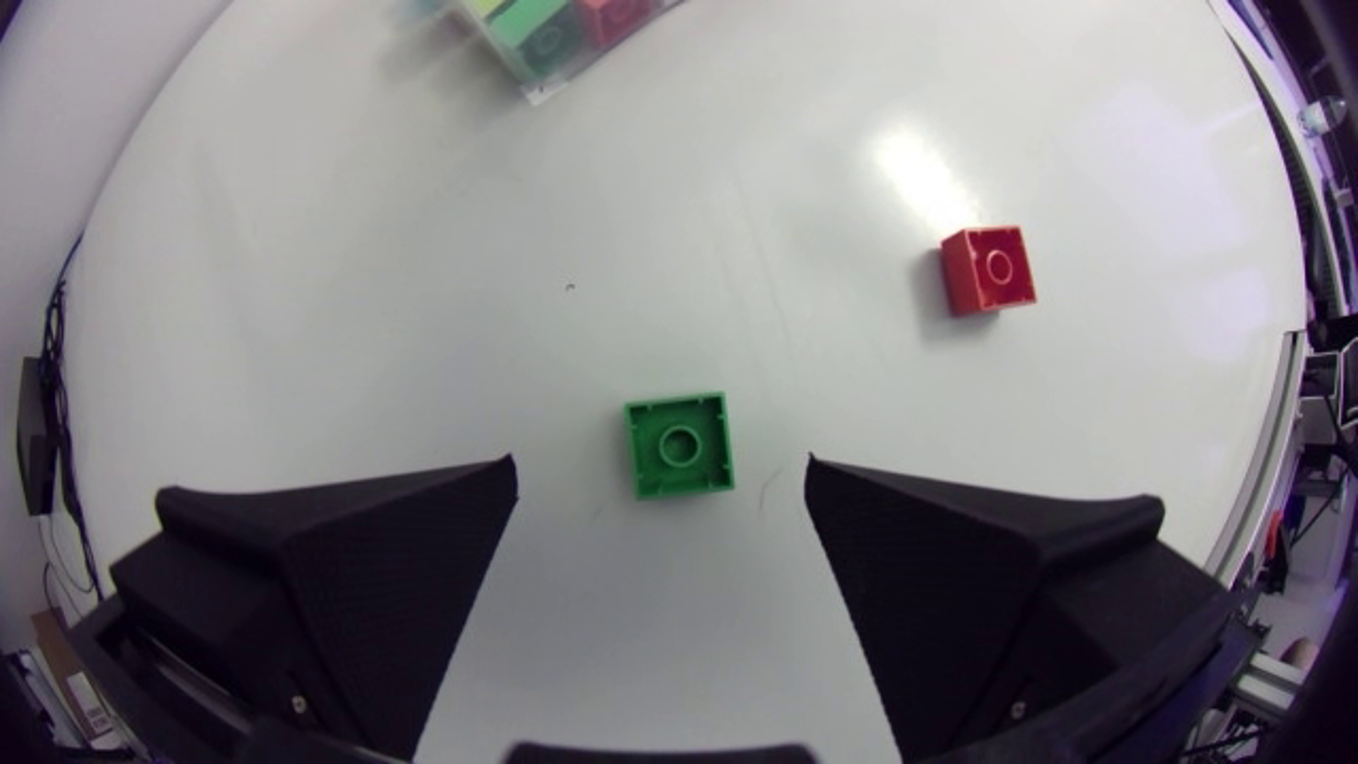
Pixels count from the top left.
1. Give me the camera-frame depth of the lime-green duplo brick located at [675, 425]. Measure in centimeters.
15
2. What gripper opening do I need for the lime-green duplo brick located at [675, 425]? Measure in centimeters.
3
